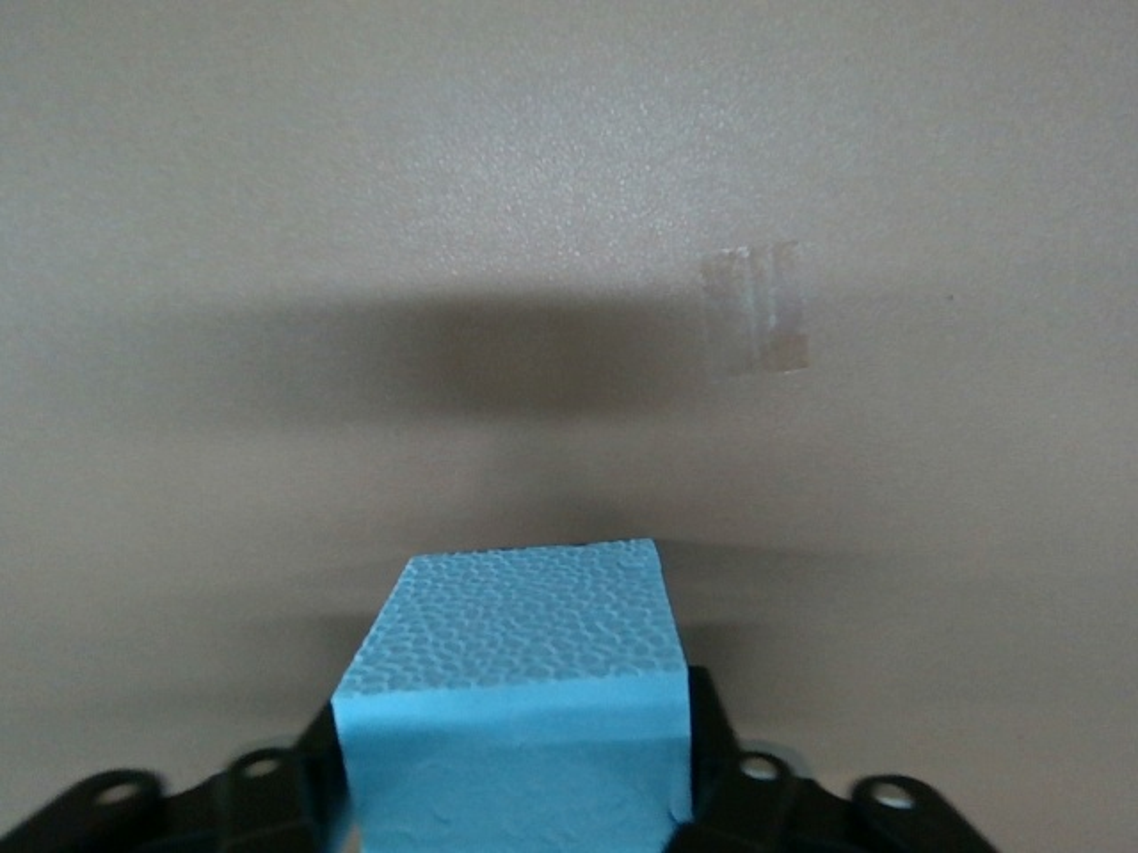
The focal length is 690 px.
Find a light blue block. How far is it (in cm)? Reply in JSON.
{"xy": [511, 697], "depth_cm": 11.3}
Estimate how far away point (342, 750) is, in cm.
12.7
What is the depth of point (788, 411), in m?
0.161
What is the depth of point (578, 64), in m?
0.142
